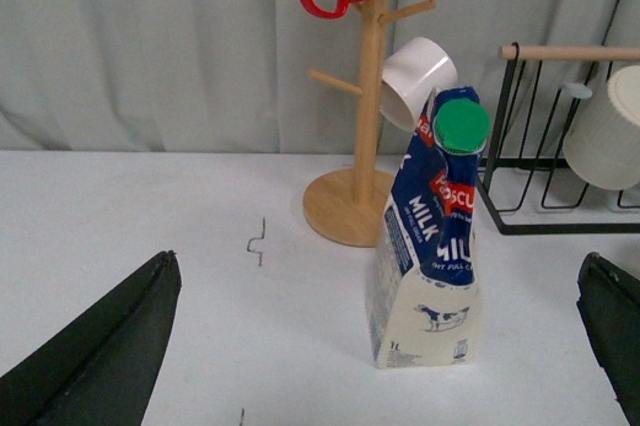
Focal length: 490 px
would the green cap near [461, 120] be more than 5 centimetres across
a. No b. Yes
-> a. No
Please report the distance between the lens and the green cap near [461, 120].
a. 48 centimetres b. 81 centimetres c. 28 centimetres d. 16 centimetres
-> c. 28 centimetres
